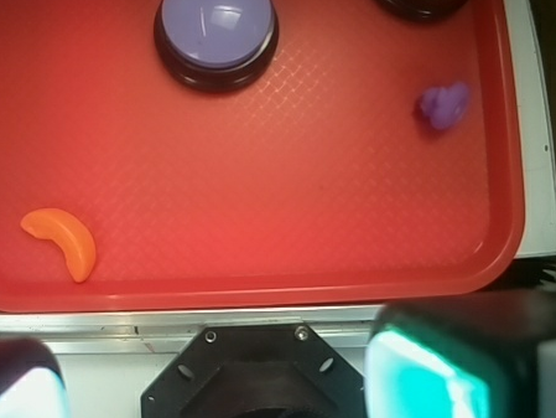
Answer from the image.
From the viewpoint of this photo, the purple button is 274 mm away.
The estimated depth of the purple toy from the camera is 293 mm.
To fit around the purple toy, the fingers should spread 36 mm.
